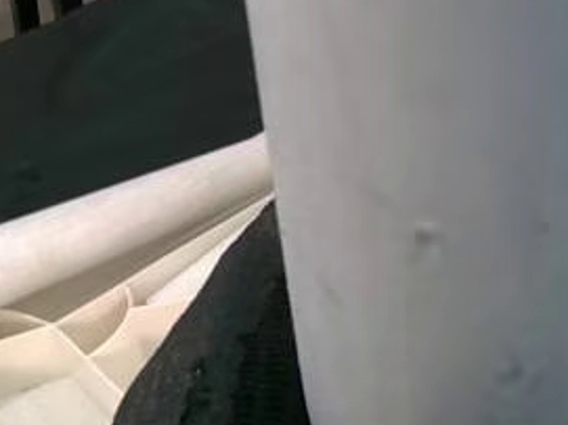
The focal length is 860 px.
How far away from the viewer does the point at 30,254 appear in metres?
0.404

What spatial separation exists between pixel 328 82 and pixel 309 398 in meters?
0.025

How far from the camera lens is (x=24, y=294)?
15.84 inches

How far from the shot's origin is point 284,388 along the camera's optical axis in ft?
0.216

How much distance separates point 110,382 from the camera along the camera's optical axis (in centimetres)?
37.0

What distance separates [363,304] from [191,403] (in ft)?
0.053

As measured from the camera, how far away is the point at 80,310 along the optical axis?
1.304 feet

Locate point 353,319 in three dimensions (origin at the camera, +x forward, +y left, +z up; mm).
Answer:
(58, -5, -7)

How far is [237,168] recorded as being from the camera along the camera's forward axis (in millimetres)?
464

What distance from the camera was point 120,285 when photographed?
0.412 metres

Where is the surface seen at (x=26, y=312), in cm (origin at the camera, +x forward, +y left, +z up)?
(40.9, 11.4, -4.4)

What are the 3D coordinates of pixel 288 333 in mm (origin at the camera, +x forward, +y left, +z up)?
(69, -1, -10)

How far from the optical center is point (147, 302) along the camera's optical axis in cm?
41.7

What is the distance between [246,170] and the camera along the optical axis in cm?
46.6

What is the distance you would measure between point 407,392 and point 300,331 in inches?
0.41

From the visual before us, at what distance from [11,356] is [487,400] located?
0.351 metres
